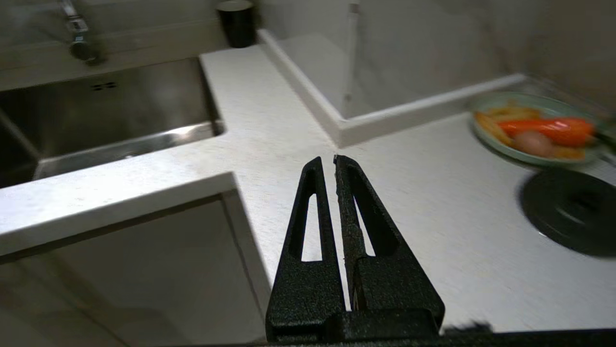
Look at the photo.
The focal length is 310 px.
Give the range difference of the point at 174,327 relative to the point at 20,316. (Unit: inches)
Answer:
My estimate is 8.2 inches.
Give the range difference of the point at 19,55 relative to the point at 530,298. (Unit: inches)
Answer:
My estimate is 16.8 inches.
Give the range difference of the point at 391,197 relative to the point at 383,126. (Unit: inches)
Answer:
My estimate is -3.5 inches.
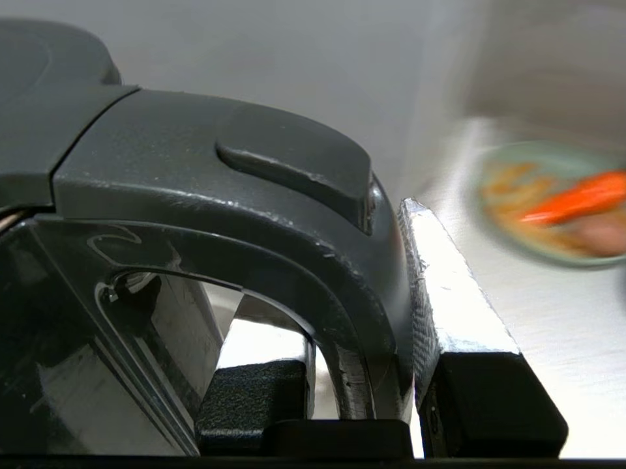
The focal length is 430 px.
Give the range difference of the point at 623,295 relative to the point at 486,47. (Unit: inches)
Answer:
My estimate is -2.7 inches.
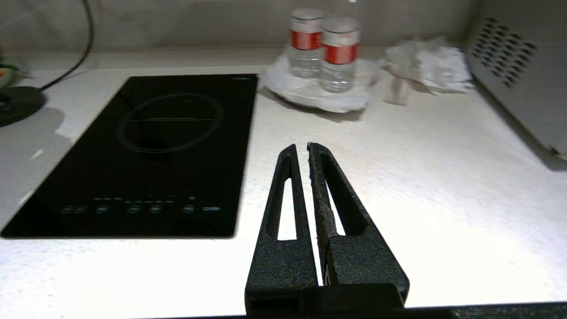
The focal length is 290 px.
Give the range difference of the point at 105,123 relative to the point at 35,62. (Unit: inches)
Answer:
My estimate is -6.4 inches.
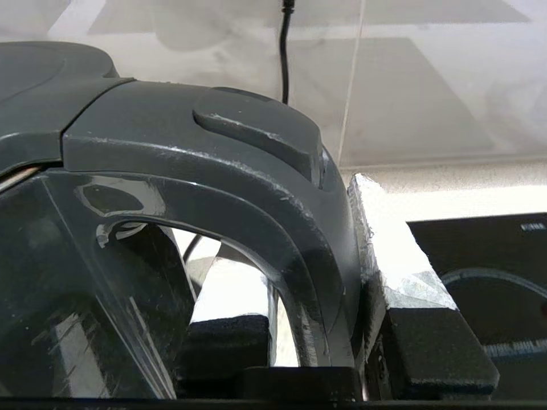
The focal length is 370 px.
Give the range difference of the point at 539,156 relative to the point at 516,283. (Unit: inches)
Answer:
My estimate is 3.9 inches.
